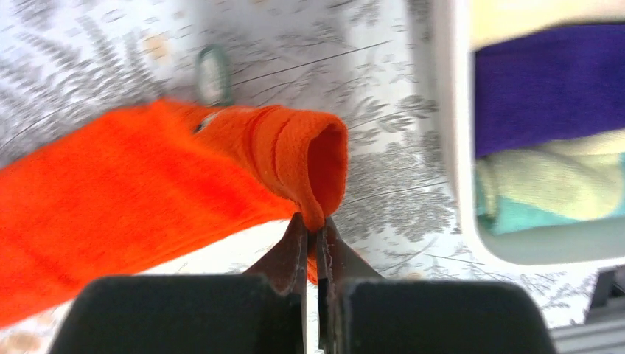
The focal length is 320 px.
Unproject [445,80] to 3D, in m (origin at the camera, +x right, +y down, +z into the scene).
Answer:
(0.093, -0.072, 0.227)

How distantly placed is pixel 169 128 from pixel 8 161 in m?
0.13

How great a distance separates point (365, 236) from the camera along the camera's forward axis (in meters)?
0.29

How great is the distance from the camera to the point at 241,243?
11.35 inches

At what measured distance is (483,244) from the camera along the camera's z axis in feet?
0.67

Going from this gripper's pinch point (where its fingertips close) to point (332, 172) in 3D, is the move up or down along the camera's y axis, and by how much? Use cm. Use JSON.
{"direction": "up", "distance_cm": 2.1}

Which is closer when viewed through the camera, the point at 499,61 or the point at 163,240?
the point at 499,61

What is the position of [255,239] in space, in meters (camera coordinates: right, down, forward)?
(-0.054, 0.052, 0.287)

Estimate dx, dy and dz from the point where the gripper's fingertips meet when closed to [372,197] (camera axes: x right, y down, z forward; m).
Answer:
(0.050, -0.003, 0.128)

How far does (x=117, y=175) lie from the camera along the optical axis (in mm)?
251

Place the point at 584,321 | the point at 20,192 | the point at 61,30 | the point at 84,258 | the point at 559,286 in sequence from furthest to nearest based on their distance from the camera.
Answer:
1. the point at 584,321
2. the point at 559,286
3. the point at 84,258
4. the point at 20,192
5. the point at 61,30

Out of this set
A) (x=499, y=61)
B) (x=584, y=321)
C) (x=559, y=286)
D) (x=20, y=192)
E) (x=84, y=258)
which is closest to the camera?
(x=499, y=61)

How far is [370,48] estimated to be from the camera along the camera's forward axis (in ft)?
0.74

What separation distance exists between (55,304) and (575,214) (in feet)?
1.44

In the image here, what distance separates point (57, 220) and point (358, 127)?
0.26m

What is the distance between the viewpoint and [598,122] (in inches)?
7.59

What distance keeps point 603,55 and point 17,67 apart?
0.37 metres

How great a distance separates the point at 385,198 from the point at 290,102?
115mm

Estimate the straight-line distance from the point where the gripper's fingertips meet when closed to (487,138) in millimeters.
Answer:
123

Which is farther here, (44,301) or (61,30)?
(44,301)

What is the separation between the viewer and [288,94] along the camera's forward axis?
0.772 ft

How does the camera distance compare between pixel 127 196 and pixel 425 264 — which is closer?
pixel 127 196

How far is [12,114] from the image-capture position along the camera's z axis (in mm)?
228

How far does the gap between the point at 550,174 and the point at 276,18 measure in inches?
8.35

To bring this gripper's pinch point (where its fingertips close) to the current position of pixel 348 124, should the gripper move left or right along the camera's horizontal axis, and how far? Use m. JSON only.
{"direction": "right", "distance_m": 0.027}

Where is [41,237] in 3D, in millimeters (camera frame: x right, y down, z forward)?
(-233, 48, 269)

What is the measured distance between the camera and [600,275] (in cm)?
33.6
